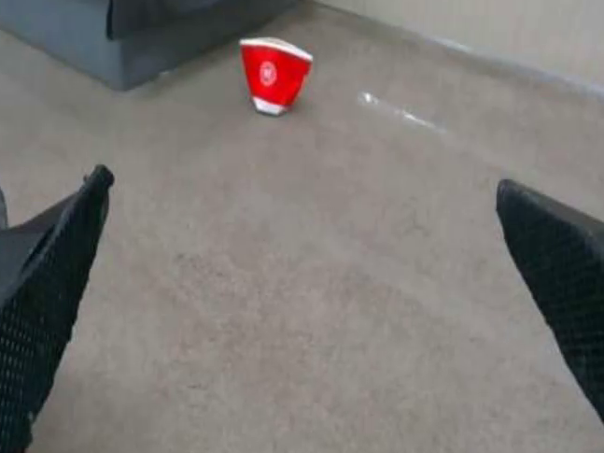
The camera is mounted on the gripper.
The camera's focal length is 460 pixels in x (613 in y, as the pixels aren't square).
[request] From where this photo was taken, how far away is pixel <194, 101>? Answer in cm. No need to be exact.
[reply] 95cm
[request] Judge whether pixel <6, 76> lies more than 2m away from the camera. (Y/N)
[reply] N
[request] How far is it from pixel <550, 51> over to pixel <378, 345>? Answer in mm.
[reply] 922mm
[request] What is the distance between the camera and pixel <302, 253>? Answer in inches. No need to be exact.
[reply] 26in
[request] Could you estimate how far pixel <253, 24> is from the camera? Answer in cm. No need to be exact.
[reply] 123cm
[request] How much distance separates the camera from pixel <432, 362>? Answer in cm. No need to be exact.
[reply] 56cm
